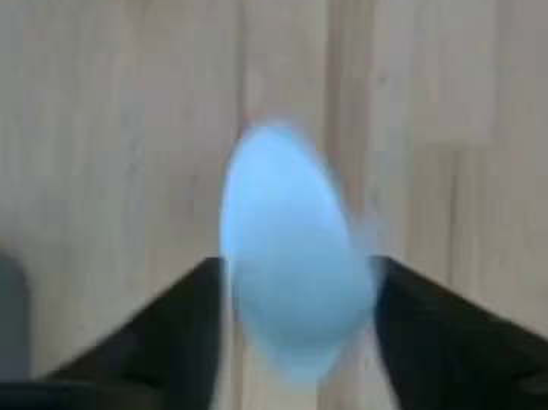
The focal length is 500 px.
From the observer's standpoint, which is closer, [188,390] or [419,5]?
[188,390]

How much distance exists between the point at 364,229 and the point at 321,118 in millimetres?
65

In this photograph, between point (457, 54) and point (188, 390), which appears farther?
point (457, 54)

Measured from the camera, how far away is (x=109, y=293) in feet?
0.871

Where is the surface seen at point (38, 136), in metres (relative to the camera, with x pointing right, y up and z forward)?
(-0.125, 0.036, 0.254)

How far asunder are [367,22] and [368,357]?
18.4cm

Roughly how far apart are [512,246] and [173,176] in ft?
0.628

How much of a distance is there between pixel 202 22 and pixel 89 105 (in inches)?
2.93

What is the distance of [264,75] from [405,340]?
0.200 meters

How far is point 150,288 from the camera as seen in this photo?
0.876ft

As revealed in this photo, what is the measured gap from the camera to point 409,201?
0.275 m

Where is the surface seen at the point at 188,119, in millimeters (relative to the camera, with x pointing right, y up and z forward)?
(-46, 46, 260)

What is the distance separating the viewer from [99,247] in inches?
10.34

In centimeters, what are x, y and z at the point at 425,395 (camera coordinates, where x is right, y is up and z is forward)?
(2.4, -3.0, 8.1)

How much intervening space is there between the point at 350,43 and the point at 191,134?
0.098m

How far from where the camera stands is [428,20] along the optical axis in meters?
0.267

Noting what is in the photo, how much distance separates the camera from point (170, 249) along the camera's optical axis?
0.266 m

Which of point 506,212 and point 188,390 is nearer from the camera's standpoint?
point 188,390

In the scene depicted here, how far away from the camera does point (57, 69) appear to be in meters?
0.251

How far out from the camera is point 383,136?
271mm

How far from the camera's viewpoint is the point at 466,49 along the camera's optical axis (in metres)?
0.270
